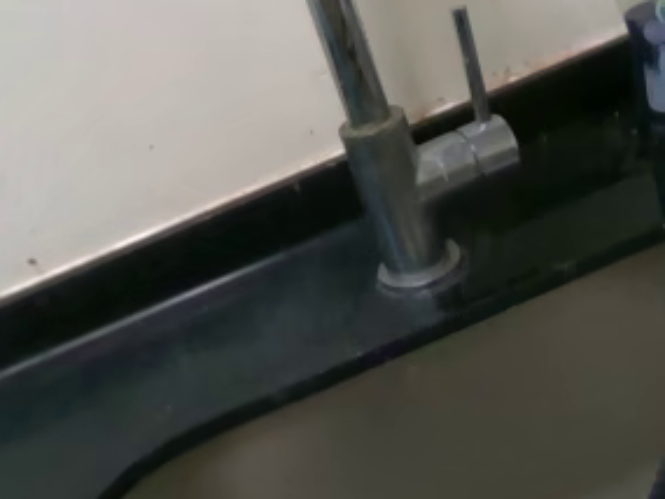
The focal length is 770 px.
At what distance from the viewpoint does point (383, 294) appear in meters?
0.43

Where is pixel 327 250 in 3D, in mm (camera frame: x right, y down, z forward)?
(-4, 0, 484)

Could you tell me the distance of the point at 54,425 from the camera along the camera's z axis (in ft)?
1.40

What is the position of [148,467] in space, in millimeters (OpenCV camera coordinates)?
(-92, 107, 379)

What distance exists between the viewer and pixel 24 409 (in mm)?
451

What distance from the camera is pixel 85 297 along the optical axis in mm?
484

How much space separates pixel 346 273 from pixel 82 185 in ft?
0.57

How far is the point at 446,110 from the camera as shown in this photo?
495mm

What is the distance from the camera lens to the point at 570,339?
16.09 inches

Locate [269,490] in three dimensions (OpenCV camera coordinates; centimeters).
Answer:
(-3.3, 12.4, 40.0)

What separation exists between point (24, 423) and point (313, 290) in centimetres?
18.5

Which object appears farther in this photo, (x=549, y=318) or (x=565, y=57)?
(x=565, y=57)

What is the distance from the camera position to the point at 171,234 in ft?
1.58

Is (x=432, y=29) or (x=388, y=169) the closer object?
(x=388, y=169)

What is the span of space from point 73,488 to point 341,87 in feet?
0.79

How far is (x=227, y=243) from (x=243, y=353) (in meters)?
0.09

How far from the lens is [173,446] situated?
1.265ft

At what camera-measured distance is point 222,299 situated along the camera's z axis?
18.84 inches

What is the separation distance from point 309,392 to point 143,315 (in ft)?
0.51

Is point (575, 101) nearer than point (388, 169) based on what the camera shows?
No

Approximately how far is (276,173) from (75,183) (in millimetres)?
127
